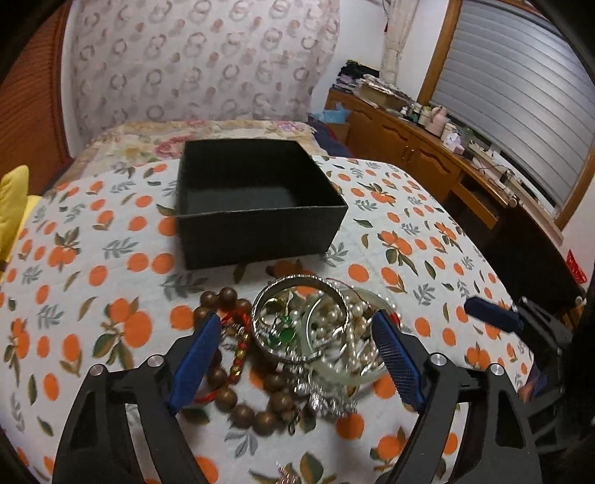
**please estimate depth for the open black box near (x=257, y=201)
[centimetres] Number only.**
24.1

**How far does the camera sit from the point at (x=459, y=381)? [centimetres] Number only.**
5.5

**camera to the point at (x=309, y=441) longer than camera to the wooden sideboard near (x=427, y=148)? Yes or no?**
No

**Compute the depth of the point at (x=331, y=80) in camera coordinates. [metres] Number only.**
1.745

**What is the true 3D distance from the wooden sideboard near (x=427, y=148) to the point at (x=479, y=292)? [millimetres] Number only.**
1304

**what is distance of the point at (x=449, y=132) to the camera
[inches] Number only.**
45.7

